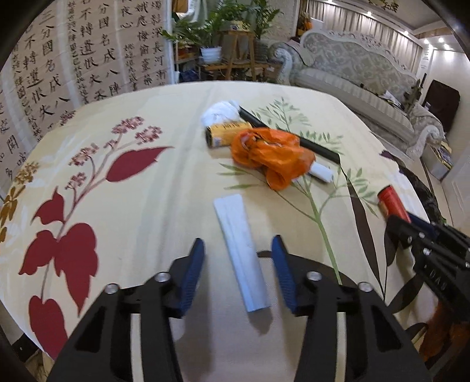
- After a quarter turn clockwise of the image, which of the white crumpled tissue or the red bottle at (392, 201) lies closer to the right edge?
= the white crumpled tissue
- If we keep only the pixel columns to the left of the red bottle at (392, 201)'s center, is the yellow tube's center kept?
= yes
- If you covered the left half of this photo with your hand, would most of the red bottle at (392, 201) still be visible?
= yes
